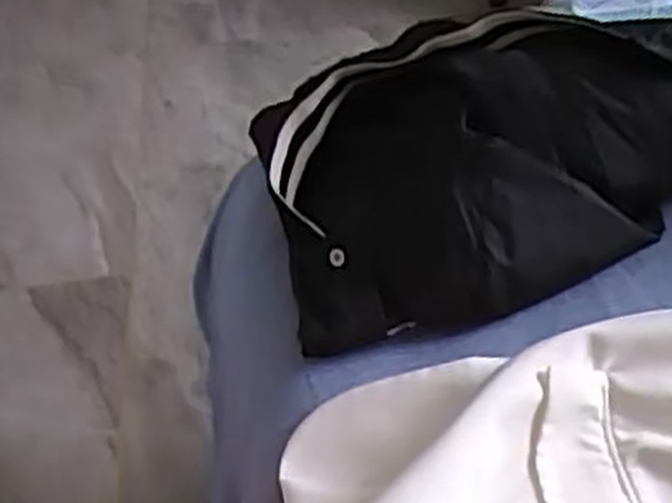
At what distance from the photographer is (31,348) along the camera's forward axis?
60.92 inches

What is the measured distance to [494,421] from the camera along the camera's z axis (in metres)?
0.627

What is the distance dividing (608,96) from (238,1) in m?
1.869

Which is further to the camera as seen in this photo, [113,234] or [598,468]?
[113,234]

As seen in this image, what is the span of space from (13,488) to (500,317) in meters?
0.863

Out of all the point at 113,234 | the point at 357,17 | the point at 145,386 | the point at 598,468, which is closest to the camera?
the point at 598,468

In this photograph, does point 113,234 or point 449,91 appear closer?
point 449,91

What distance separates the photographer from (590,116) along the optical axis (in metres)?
0.741

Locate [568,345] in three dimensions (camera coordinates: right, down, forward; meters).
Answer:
(0.153, 0.062, 0.662)

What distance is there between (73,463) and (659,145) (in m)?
0.911

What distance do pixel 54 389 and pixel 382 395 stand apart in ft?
2.980

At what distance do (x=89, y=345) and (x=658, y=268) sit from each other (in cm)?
96.7

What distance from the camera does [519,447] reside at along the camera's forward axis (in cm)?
63.2

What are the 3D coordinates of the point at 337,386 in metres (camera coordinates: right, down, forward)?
(0.001, 0.096, 0.722)

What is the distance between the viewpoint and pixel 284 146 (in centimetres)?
81.0

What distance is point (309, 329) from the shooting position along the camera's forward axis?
0.720 metres

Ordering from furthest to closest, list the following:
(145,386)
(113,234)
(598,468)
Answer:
(113,234)
(145,386)
(598,468)

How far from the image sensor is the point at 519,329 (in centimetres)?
74.5

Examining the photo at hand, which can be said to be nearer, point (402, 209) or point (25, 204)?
point (402, 209)

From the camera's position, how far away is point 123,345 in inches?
58.43

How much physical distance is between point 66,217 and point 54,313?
27.1 centimetres

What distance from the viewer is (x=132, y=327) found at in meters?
1.560

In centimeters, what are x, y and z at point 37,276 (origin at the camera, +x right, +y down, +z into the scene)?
(-50.4, 4.2, 174.2)
